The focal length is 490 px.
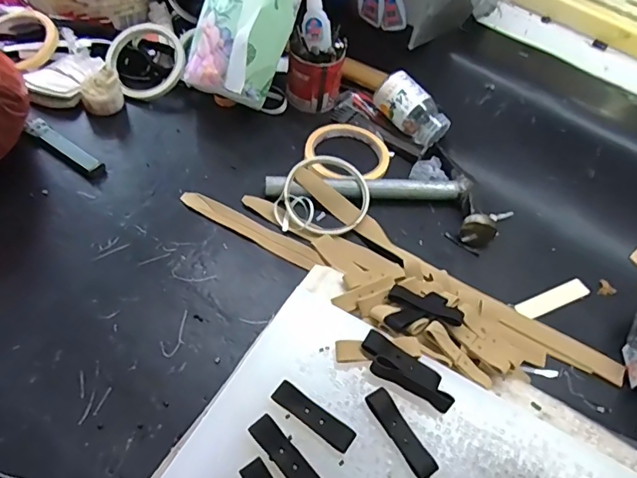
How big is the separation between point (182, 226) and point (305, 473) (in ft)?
0.85

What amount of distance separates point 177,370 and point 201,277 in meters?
0.09

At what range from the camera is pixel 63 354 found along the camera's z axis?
37.9cm

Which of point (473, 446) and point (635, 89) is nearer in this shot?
point (473, 446)

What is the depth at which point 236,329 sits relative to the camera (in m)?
0.41

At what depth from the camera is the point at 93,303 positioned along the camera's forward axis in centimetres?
40.8

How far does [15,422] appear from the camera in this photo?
1.121 feet

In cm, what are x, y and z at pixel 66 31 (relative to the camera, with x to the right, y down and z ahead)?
(-30.1, -24.9, 58.4)

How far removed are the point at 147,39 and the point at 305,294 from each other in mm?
415

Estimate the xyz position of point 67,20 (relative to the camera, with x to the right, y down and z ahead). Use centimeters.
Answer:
(-31.0, -27.0, 60.3)

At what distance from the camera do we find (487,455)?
328 millimetres

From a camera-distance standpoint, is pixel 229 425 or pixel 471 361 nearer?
pixel 229 425

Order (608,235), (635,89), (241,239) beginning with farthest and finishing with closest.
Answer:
1. (635,89)
2. (608,235)
3. (241,239)

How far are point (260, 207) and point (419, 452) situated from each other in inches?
10.73

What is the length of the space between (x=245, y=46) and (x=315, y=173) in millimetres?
142

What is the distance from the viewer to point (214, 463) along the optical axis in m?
0.30

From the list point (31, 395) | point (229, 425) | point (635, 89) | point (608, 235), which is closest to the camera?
point (229, 425)

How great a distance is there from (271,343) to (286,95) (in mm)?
348

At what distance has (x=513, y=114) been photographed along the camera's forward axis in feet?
1.83

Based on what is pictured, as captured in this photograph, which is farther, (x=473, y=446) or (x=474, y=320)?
(x=474, y=320)

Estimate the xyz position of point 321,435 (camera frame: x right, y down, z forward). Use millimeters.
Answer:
(2, 129, 320)

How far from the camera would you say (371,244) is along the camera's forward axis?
0.48m

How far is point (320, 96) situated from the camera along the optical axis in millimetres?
577
